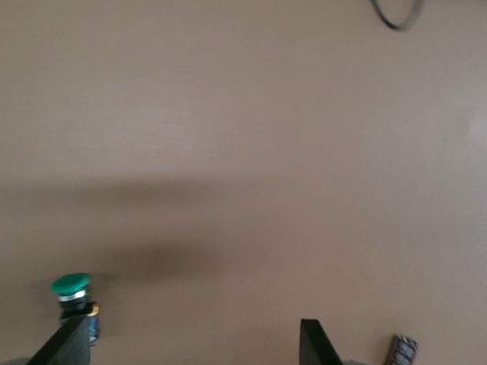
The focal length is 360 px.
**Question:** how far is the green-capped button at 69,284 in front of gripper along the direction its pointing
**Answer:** The green-capped button at 69,284: 22.2 cm.

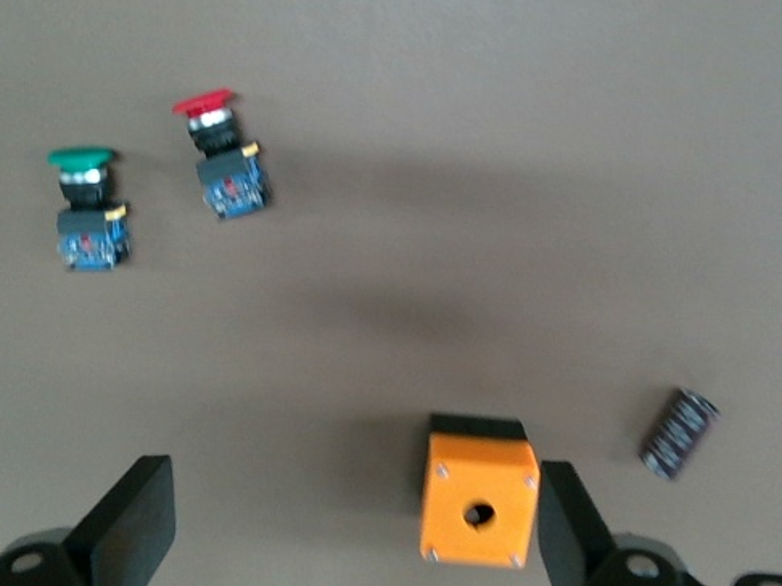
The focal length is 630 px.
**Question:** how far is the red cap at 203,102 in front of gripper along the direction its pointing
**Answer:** The red cap at 203,102: 23.0 cm.

